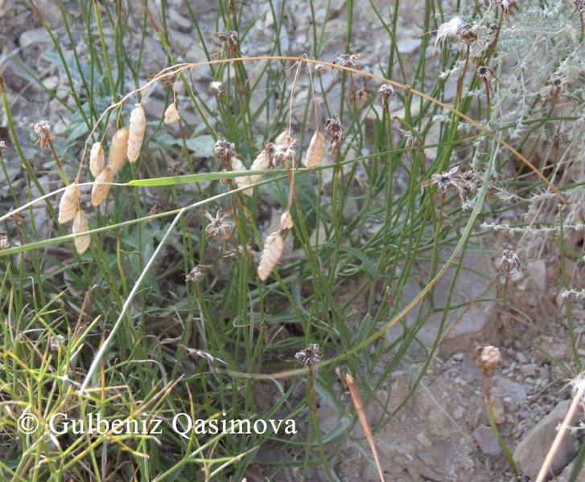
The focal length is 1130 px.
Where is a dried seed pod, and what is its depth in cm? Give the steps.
Location: (136, 132)
Opposite edges: (132, 161), (140, 104)
Span in the image = √((140 − 132)² + (161 − 104)²) = 58 px
Physical span ≈ 1.8 cm
Distance = focal length × physical span / span in the image = 1130 × 1.8 / 58 = 35.1 cm
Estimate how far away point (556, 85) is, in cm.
38.6
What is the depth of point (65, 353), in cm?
36.7
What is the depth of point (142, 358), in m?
0.416
